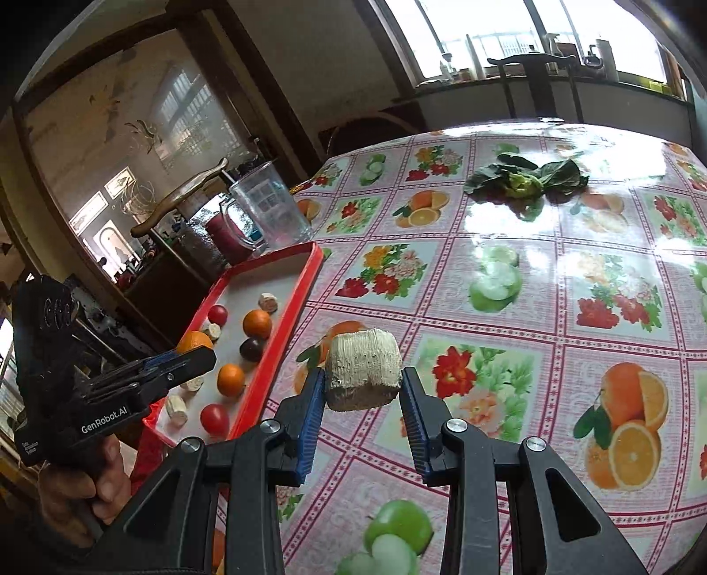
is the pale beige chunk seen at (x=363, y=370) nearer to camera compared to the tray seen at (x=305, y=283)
Yes.
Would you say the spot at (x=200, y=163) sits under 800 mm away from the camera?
No.
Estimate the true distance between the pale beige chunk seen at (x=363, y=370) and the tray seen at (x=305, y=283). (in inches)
9.0 in.
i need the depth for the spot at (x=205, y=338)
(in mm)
179 mm.
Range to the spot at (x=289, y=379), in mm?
250 mm.
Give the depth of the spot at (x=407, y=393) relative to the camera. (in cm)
9.5 cm.
